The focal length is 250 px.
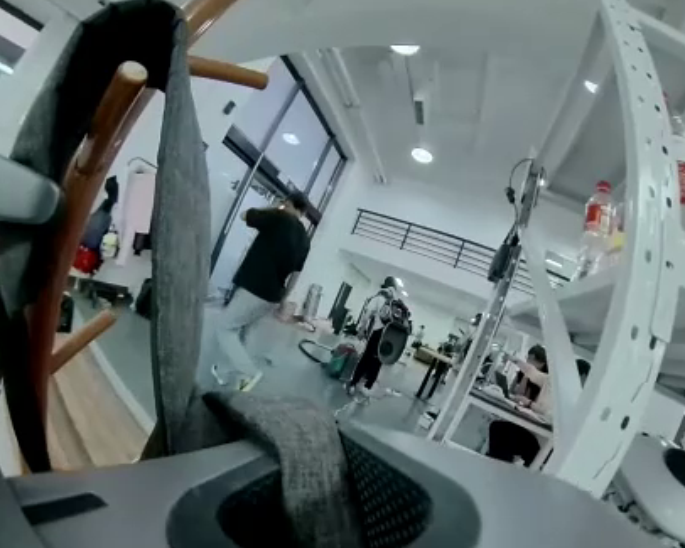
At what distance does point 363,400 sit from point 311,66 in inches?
190.19

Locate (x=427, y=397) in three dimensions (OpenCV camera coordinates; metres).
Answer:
(1.376, 1.947, 3.694)

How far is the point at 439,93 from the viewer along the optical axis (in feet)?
11.962

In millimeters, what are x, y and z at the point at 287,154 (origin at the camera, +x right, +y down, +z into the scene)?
(-961, -2149, 4314)

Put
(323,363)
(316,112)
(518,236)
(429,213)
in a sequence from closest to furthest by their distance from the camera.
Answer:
(518,236), (323,363), (316,112), (429,213)

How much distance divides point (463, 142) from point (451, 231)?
199.2 cm

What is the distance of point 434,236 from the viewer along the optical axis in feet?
18.918

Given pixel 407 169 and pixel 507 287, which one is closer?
pixel 507 287

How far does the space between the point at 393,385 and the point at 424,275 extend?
283.8 centimetres

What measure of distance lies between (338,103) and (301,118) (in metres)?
0.756

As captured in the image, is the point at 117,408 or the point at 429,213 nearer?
the point at 117,408

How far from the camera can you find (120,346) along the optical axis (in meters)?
1.684

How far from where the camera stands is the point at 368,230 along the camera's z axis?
6346 mm

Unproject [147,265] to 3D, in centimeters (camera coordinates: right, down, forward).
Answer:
(-239.6, -14.4, 268.8)

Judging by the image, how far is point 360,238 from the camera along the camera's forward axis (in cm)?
633.1

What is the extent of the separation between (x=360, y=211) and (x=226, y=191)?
3.638m

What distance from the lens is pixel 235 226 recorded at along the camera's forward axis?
3937 millimetres

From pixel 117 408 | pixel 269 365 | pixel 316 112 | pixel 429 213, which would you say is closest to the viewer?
pixel 117 408

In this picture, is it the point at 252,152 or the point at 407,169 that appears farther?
the point at 407,169

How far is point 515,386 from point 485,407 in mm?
629

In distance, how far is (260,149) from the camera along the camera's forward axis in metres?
3.715

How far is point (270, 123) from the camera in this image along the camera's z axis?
3717mm

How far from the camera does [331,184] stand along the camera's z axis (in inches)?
228.86
